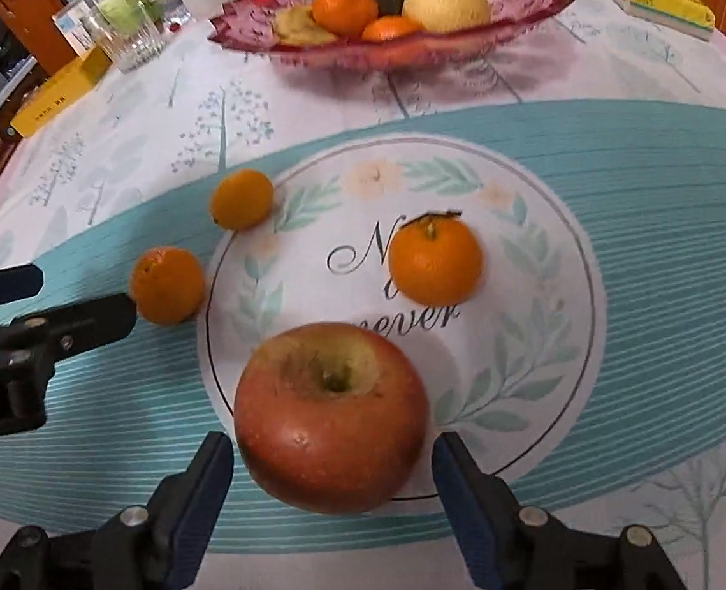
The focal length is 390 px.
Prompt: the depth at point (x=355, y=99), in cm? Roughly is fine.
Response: Around 25 cm.

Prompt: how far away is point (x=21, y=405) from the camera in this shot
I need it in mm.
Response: Estimated at 70 mm.

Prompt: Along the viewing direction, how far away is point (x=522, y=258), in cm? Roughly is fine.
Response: It's roughly 18 cm from the lens.

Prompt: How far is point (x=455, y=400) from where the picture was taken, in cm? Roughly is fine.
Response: 15 cm from the camera.

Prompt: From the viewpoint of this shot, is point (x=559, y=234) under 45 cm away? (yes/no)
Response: yes

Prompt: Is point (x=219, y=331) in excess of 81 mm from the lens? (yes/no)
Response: yes

